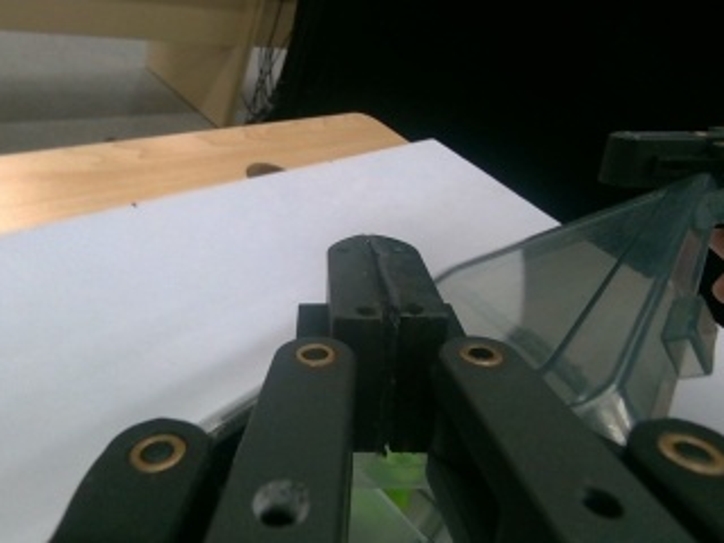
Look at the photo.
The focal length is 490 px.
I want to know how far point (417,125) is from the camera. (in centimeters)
118.5 cm.
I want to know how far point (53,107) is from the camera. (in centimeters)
155.5 cm.
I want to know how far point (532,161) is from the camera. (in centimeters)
99.6 cm.
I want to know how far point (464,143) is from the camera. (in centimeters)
109.7 cm.
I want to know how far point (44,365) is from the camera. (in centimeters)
19.8 cm.
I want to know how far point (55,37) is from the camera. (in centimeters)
191.5 cm.
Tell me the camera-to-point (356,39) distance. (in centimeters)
127.6 cm.
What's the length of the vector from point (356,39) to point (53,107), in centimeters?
106.1 cm.
